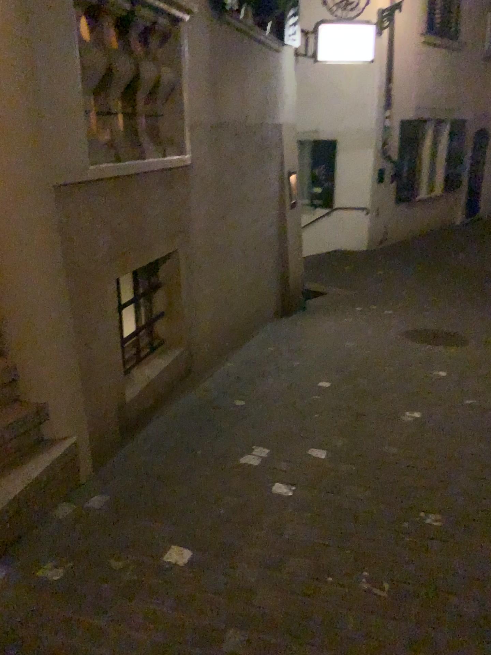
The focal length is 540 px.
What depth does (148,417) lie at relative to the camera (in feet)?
11.0

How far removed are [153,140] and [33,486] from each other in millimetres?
2048

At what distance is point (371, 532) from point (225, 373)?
215 cm

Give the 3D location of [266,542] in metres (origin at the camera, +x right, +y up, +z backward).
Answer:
(0.09, -0.91, -2.22)

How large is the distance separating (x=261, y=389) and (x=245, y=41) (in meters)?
2.86

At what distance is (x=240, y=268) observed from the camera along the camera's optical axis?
4969 mm

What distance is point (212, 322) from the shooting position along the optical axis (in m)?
4.42

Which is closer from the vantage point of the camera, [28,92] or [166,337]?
[28,92]

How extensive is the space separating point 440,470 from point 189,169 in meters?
2.43

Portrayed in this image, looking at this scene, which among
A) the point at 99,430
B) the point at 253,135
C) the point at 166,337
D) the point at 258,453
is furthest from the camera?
the point at 253,135

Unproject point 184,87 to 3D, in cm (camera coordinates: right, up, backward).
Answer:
(-39, 149, -346)

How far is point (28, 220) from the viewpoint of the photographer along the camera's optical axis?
84.4 inches

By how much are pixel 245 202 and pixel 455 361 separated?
2.40 meters

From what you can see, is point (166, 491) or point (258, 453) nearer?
point (166, 491)

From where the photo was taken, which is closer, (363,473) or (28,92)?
(28,92)

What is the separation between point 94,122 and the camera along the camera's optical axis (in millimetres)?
2611

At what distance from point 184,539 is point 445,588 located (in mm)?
1014

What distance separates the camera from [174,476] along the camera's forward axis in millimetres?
2699

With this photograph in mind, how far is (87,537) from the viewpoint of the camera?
2.17 meters

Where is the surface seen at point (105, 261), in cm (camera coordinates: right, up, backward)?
(-69, 29, -268)

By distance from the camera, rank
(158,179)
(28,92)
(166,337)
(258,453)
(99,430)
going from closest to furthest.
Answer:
1. (28,92)
2. (99,430)
3. (258,453)
4. (158,179)
5. (166,337)

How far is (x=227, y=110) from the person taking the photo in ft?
14.1

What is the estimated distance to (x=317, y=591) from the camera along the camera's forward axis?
6.43ft
